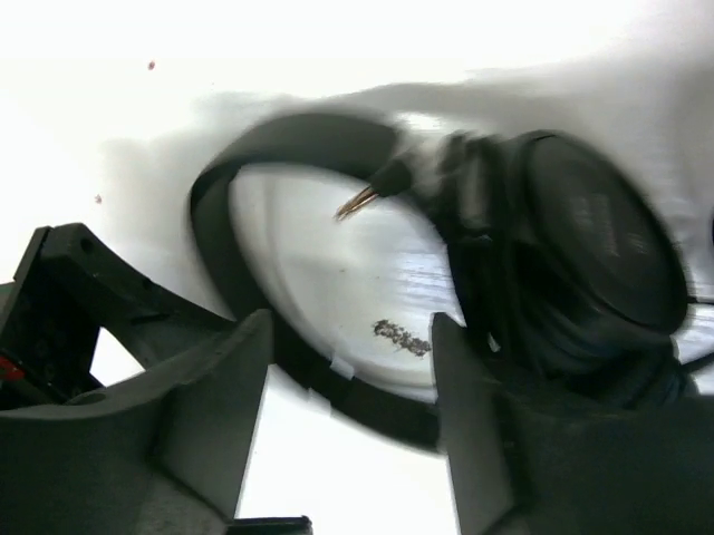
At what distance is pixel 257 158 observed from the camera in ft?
0.500

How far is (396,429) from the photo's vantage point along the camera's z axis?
217 millimetres

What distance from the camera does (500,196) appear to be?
10.9cm

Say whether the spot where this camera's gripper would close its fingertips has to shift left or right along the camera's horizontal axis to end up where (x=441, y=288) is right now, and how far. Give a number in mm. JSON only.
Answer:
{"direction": "right", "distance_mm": 38}

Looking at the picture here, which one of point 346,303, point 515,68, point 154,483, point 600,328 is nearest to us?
point 154,483

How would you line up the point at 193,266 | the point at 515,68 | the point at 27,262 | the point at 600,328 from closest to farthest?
the point at 600,328, the point at 515,68, the point at 27,262, the point at 193,266

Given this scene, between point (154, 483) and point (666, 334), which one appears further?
point (666, 334)

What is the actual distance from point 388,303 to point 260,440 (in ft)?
0.528

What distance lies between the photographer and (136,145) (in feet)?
0.711

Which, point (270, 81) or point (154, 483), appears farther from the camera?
point (270, 81)

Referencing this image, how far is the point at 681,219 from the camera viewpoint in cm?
14.3

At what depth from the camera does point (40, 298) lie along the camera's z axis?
0.541 feet

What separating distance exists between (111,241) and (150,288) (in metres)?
0.081

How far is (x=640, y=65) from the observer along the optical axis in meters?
0.128

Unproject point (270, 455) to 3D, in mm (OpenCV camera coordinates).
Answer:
(-67, 132, 301)

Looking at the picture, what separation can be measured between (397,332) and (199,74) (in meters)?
0.145

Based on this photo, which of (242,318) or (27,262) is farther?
(242,318)

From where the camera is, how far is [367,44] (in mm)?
154

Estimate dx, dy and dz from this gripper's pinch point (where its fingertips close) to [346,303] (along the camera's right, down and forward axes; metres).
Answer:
(-0.004, 0.000, 0.064)

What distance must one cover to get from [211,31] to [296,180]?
0.067 m

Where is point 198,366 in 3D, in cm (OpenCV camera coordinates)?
(-3.6, 2.2, 9.3)

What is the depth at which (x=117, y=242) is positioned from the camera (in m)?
0.257

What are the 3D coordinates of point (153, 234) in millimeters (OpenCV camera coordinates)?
(-119, -17, 242)

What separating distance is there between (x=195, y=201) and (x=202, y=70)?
55mm

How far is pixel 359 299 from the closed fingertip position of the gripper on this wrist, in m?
0.060

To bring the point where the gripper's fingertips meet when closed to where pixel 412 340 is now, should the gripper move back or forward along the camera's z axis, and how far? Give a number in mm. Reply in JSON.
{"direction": "forward", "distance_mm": 59}

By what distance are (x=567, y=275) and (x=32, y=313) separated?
18.0 centimetres
